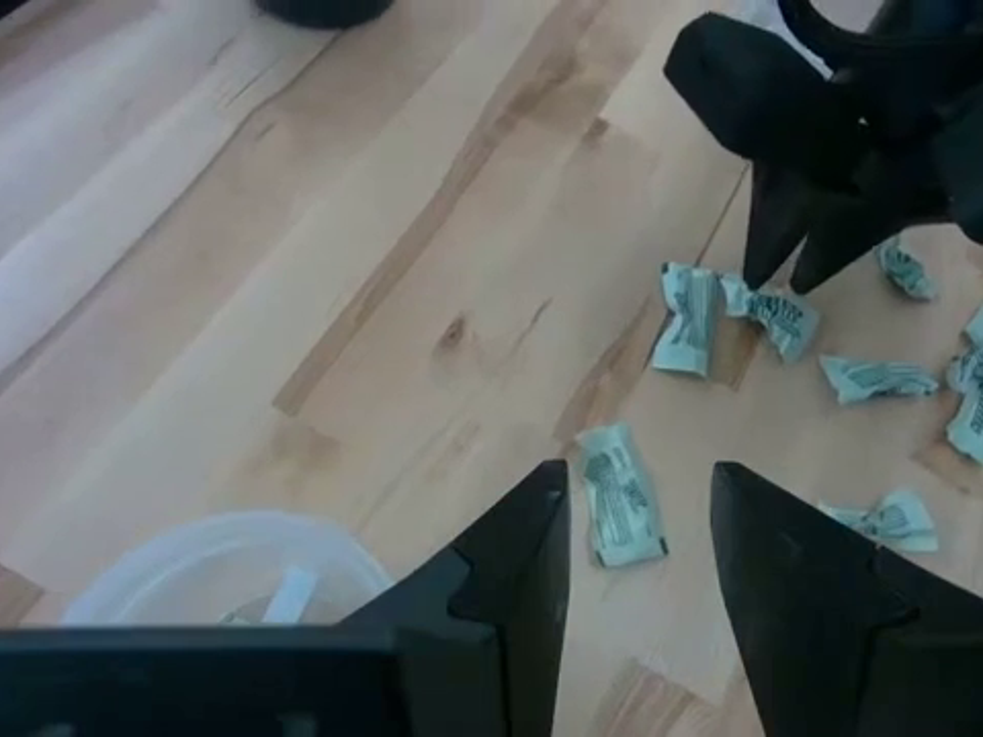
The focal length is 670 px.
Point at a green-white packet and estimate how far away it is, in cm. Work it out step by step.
Position in the image: (629, 543)
Opposite edges: (604, 428), (633, 562)
Apparent size = √((633 − 604)² + (562 − 428)²) = 137 px
Real size ≈ 5.8 cm
Distance = focal length × real size ÷ apparent size = 670 × 5.8 ÷ 137 = 28.4 cm
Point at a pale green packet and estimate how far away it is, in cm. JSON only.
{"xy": [861, 379], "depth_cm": 31.5}
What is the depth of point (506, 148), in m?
0.345
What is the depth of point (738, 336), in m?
0.325
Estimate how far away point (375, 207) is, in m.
0.319
